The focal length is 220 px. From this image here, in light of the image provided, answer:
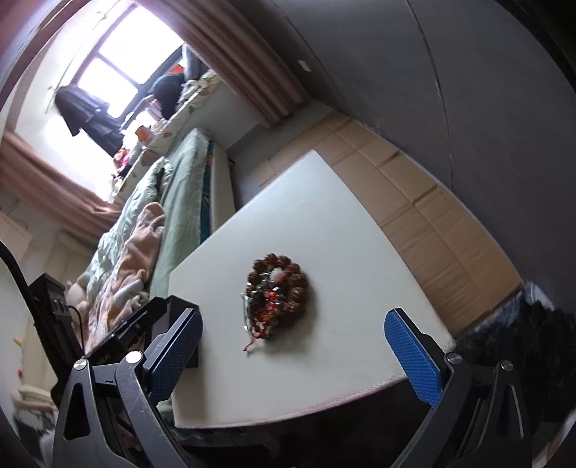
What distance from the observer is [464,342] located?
0.42m

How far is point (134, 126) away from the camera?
59.44 inches

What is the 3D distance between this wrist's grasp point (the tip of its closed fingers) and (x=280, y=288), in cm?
13.6

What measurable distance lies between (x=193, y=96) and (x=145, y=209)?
1.20 metres

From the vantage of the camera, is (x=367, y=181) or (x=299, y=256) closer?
(x=299, y=256)

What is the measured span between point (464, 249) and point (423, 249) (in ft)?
0.46

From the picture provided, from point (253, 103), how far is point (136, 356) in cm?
173.3

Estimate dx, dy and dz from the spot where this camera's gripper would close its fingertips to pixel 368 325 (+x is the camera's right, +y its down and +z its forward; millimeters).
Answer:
(74, 39, 70)

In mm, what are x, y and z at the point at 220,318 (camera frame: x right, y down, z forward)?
(-113, 112, 329)

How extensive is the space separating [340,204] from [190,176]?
2.883 feet

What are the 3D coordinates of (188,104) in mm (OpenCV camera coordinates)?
(-804, -1126, 1342)

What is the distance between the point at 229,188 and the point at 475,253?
125.6 centimetres

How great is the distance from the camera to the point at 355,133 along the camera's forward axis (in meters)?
1.04

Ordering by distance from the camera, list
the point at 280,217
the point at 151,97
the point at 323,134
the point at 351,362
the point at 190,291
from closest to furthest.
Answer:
1. the point at 351,362
2. the point at 280,217
3. the point at 190,291
4. the point at 323,134
5. the point at 151,97

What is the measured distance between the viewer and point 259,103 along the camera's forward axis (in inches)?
54.64

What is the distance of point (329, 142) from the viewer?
1131 mm

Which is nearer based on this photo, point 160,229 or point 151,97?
point 160,229

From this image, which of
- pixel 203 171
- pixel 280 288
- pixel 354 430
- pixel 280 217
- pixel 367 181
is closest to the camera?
pixel 280 288

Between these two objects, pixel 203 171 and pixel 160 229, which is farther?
pixel 203 171

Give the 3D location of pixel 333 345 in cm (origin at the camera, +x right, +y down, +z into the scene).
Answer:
(4.3, 10.0, 21.1)

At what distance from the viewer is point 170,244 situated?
24.01 inches

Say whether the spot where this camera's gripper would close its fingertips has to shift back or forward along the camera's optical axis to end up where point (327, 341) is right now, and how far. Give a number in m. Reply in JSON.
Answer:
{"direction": "forward", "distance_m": 0.088}

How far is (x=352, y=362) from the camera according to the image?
0.19m

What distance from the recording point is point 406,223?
0.69 metres

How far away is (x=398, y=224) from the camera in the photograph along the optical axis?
70.3 centimetres

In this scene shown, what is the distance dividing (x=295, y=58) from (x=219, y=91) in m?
0.67

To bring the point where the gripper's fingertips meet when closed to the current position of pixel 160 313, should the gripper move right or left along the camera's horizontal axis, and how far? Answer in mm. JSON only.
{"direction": "left", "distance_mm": 127}
